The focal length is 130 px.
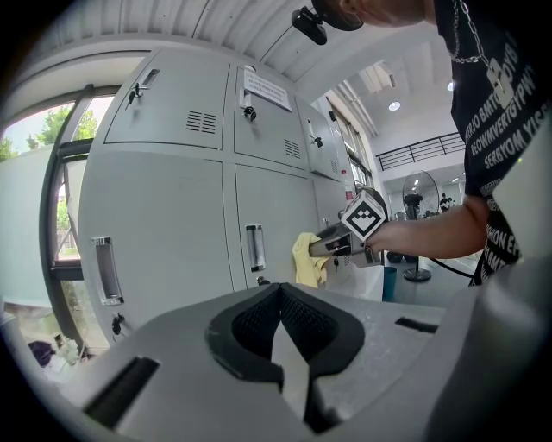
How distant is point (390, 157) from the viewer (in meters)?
4.219

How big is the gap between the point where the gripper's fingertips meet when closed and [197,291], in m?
0.197

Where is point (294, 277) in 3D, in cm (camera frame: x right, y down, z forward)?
(5.2, 16.9, 35.8)

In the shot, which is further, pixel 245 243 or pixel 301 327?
pixel 245 243

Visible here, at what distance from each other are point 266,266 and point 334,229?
195 mm

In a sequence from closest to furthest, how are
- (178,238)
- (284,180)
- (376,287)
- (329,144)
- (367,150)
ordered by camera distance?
1. (178,238)
2. (284,180)
3. (329,144)
4. (376,287)
5. (367,150)

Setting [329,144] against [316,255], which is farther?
[329,144]

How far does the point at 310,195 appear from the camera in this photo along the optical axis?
446mm

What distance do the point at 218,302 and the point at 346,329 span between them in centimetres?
7.0

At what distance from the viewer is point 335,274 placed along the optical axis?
493 mm

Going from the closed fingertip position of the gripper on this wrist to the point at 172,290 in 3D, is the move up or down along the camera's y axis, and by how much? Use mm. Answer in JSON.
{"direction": "down", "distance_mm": 70}

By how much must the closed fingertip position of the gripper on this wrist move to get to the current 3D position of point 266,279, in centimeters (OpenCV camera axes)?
(-3.2, 9.4, 19.3)

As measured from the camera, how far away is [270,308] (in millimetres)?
83

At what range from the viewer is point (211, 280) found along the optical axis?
0.224m

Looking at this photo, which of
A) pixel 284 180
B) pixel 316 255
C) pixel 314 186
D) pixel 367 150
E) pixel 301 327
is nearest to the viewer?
pixel 301 327

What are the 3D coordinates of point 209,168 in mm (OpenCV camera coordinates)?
(-143, -107, 248)

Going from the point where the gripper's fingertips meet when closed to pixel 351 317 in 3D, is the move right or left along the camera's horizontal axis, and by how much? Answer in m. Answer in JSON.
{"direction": "right", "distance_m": 0.028}

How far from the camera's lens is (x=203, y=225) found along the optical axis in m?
0.230

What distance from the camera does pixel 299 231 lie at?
39.1 cm

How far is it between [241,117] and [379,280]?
126.6cm

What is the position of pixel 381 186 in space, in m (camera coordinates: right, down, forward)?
(4.133, -1.310, 4.235)

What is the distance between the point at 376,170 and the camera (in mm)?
4128

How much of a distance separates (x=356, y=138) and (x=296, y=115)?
5.373 m

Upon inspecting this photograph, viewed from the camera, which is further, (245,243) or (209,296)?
(245,243)

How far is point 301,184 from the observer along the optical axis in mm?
423

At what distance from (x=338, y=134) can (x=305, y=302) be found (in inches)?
50.96

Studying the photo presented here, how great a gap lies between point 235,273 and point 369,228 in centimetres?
28.9
